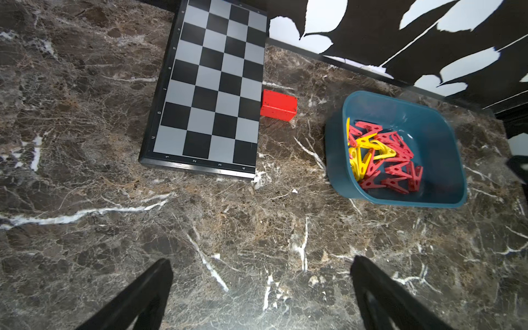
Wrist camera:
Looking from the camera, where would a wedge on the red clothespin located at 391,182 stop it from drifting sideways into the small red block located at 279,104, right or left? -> left
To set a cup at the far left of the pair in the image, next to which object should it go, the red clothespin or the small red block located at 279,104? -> the small red block
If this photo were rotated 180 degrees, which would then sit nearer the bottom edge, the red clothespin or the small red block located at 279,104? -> the small red block
